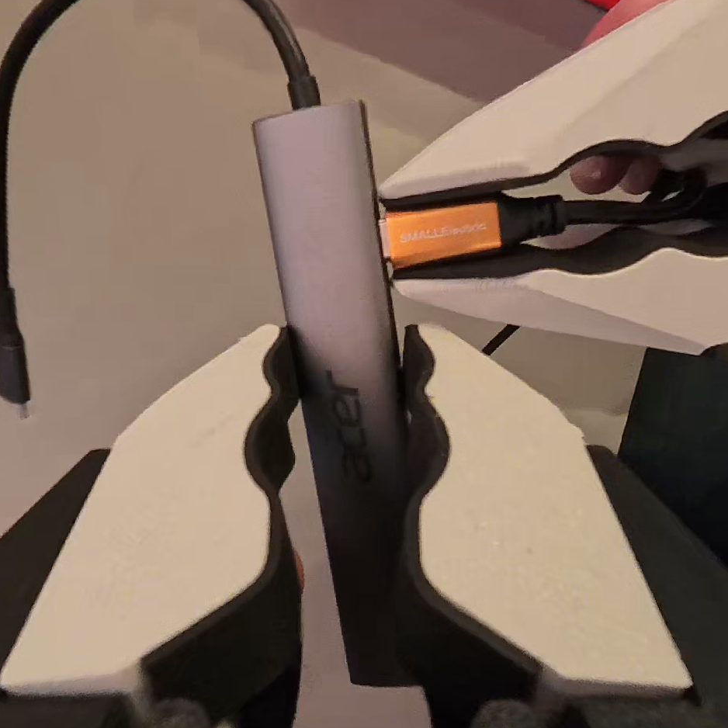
1. Answer this for the image: the spot at (691, 214) closer to the camera than the spot at (593, 395)?
A. No B. Yes
B
2. From where the camera stands, is the spot at (410, 33) or the spot at (109, 313) closer?
A. the spot at (109, 313) B. the spot at (410, 33)
A
3. Estimate how far from the lens the spot at (376, 400) is.
A. 12cm B. 2cm C. 3cm D. 6cm
A
4. distance from camera to the spot at (340, 66)?
A. 18cm B. 68cm C. 35cm
C
5. Give me the direct distance from the spot at (593, 395) to the spot at (376, 400).
A. 14cm B. 26cm C. 7cm D. 4cm
B
6. Estimate, in the real 3D scene, the distance from the spot at (340, 66) to the spot at (109, 313).
A. 19cm B. 31cm C. 53cm D. 89cm
A
